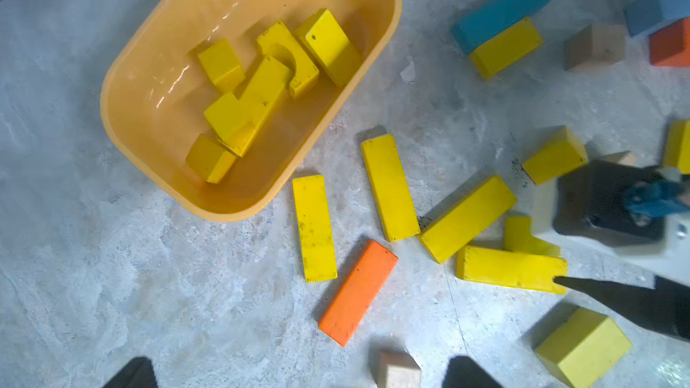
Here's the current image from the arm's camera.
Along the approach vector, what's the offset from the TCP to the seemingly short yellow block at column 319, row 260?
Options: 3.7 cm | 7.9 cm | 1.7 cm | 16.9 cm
16.9 cm

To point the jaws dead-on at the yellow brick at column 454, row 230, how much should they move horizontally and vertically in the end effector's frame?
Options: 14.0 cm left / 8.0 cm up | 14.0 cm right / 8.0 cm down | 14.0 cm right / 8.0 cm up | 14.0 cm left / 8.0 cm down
14.0 cm right / 8.0 cm down

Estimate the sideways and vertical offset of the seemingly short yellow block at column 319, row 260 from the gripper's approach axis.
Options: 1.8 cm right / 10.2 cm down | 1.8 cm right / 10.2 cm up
1.8 cm right / 10.2 cm down

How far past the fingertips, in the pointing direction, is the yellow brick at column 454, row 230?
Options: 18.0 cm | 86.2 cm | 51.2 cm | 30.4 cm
18.0 cm

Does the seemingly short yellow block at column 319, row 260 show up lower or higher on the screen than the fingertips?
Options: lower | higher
higher

